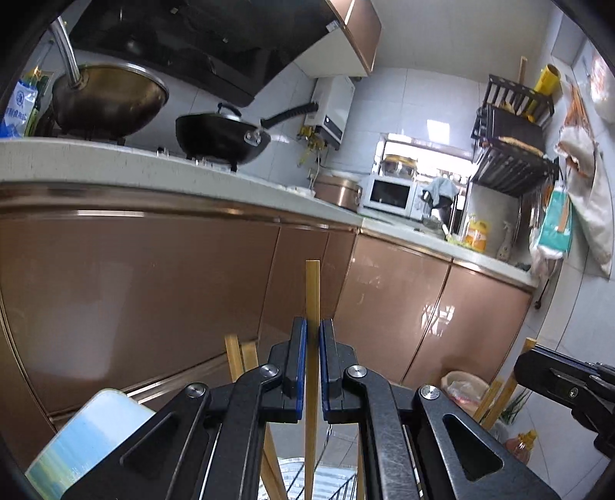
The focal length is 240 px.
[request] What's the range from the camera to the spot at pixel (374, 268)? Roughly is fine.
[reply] around 106 centimetres
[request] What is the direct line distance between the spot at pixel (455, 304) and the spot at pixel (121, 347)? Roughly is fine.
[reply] around 112 centimetres
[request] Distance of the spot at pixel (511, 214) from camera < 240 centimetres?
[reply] yes
